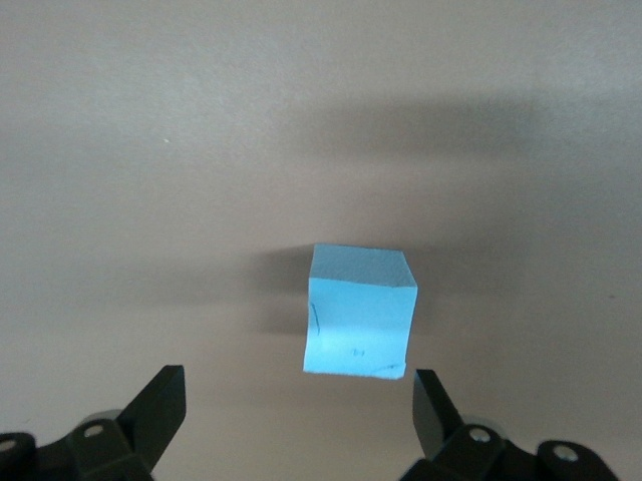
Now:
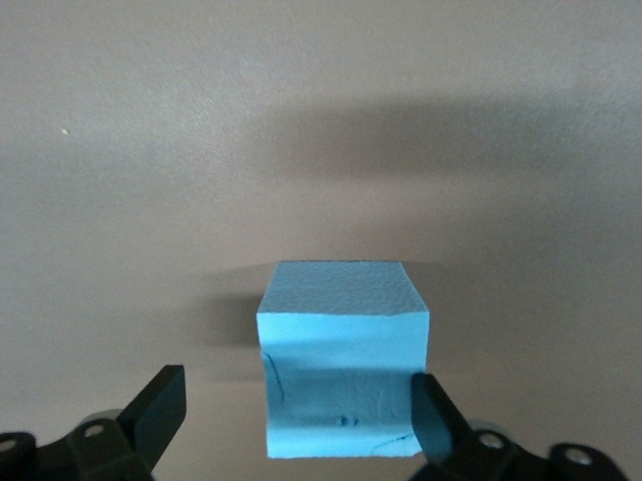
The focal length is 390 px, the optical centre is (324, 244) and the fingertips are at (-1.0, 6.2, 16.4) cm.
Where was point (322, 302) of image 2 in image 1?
[349, 274]
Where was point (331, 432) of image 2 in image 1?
[346, 358]
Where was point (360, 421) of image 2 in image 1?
[366, 353]
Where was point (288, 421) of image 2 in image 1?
[319, 349]
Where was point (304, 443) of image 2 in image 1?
[328, 364]
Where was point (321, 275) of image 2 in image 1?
[347, 256]
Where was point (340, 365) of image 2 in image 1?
[357, 316]
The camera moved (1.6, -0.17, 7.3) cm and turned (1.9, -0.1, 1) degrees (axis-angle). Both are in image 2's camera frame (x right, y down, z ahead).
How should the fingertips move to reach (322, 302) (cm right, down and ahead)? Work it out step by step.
In image 1: (349, 274)
Lens distortion: small
Without the rotation = (349, 274) rotated by (-1.9, 0.1, -1) degrees = (350, 287)
Parallax in x = 350 - 322 = 28 px
Pixels from centre = 350 - 324 = 26 px
Depth = (focal length * move right - pixels from centre * move ahead) / parallax = (390 * 1.6 - 26 * 7.3) / 28 = (624 - 189.8) / 28 = 434.2 / 28 = 15.5 cm
Right of the camera = (x - centre x) * depth / focal length = (322 - 324) * 15.5 / 390 = -0.1 cm
Down from the camera = (y - centre y) * depth / focal length = (302 - 244) * 15.5 / 390 = 2.3 cm
Offset = (right, down, depth) - fingertips = (-0.1, 2.3, 15.5) - (-1.0, 6.2, 16.4) = (0.9, -3.9, -0.9) cm
Between the fingers? no
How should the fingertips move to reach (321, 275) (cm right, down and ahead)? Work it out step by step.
In image 1: (347, 256)
Lens distortion: small
Without the rotation = (347, 256) rotated by (-1.9, 0.1, -1) degrees = (348, 269)
Parallax in x = 348 - 321 = 27 px
Pixels from centre = 348 - 324 = 24 px
Depth = (focal length * move right - pixels from centre * move ahead) / parallax = (390 * 1.6 - 24 * 7.3) / 27 = (624 - 175.2) / 27 = 448.8 / 27 = 16.6 cm
Right of the camera = (x - centre x) * depth / focal length = (321 - 324) * 16.6 / 390 = -0.1 cm
Down from the camera = (y - centre y) * depth / focal length = (275 - 244) * 16.6 / 390 = 1.3 cm
Offset = (right, down, depth) - fingertips = (-0.1, 1.3, 16.6) - (-1.0, 6.2, 16.4) = (0.9, -4.9, 0.2) cm
Between the fingers? no
